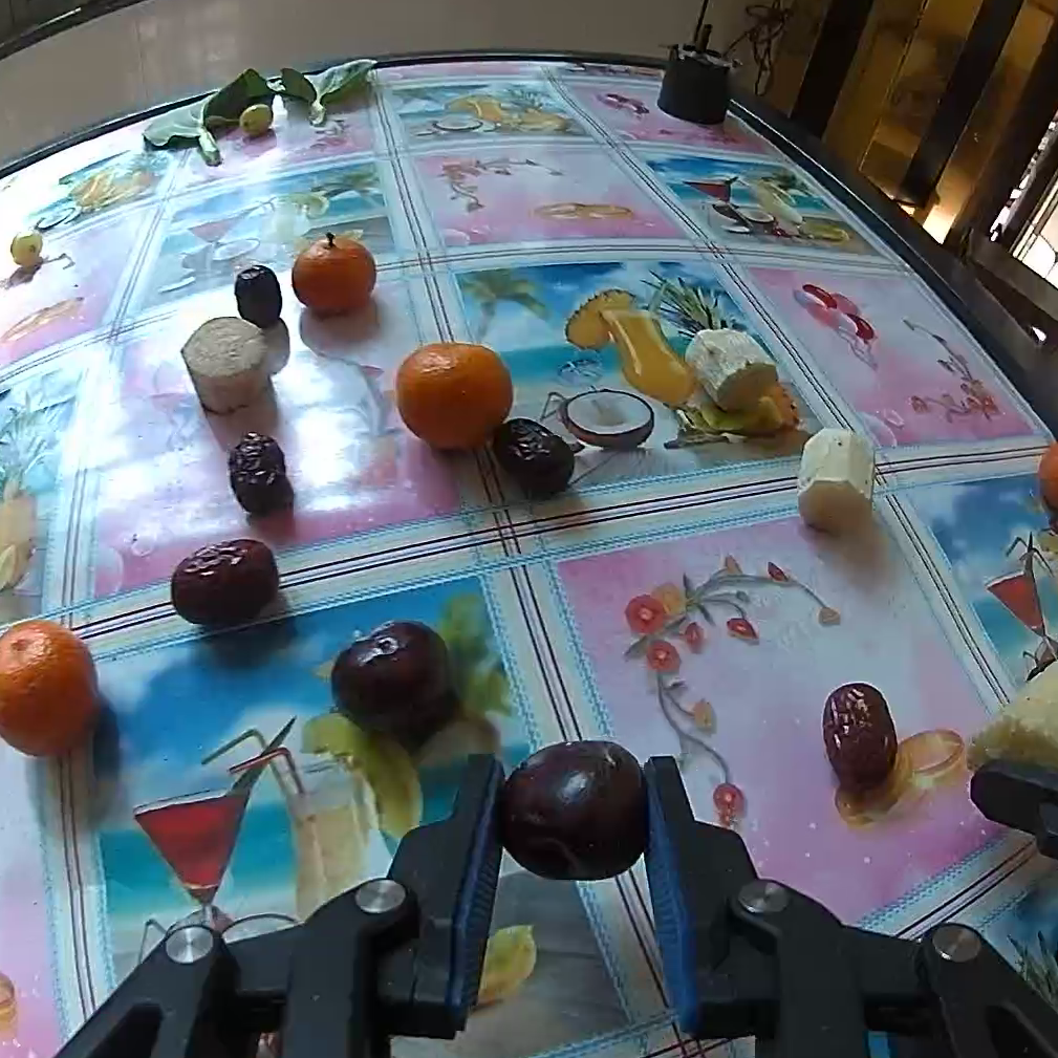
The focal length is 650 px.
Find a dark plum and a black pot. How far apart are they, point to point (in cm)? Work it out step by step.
Dark plum: pixel (574, 810), depth ≈ 10.4 cm
Black pot: pixel (693, 86), depth ≈ 36.8 cm
Offset in the image plane ≈ 44.0 cm
Depth offset = 36.8 − 10.4 = 26.4 cm
Straight-line distance = √(offset in the image plane² + depth offset²) = √(44.0² + 26.4²) = 51.3 cm
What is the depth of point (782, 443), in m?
0.222
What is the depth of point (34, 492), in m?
0.170
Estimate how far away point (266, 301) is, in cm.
20.4
